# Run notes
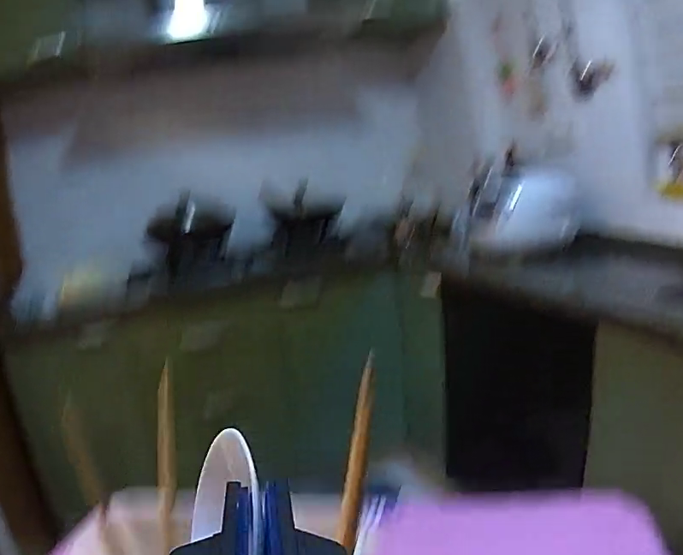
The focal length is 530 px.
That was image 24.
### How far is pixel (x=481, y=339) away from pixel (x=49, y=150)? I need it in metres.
1.72 m

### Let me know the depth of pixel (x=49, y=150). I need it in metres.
1.84 m

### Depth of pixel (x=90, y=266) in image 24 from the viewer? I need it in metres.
1.72 m

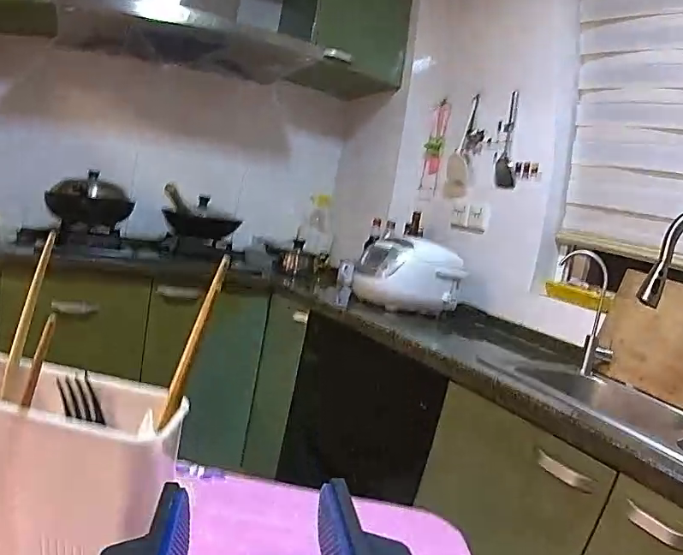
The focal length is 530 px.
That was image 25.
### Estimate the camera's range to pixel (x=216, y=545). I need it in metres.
0.37 m

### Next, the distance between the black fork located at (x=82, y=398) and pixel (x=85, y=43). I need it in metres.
2.00 m

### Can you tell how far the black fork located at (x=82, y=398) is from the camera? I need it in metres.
0.26 m

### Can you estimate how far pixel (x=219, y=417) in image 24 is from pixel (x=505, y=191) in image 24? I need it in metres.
1.11 m

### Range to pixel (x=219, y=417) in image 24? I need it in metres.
1.61 m

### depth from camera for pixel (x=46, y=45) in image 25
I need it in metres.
1.76 m

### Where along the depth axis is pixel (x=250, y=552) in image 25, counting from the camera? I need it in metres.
0.38 m

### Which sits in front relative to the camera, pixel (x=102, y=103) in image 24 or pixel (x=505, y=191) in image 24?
pixel (x=505, y=191) in image 24

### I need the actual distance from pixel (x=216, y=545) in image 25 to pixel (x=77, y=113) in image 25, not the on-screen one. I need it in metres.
1.97 m

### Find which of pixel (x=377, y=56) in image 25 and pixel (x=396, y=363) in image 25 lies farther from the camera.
pixel (x=377, y=56) in image 25

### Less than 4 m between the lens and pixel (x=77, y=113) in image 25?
yes

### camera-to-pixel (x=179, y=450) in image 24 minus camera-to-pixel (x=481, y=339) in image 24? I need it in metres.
0.28 m

